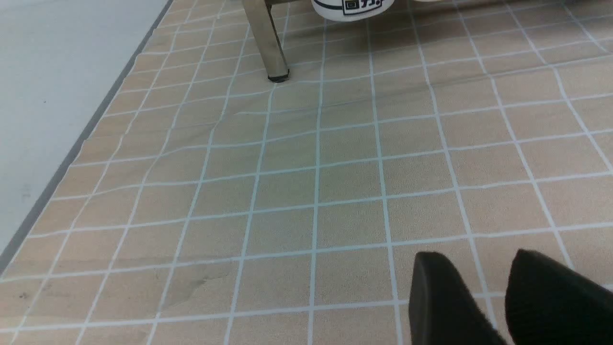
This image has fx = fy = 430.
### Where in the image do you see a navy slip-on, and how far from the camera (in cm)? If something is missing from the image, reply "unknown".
unknown

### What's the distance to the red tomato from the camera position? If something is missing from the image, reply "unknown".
unknown

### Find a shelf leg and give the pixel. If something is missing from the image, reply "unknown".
(268, 42)

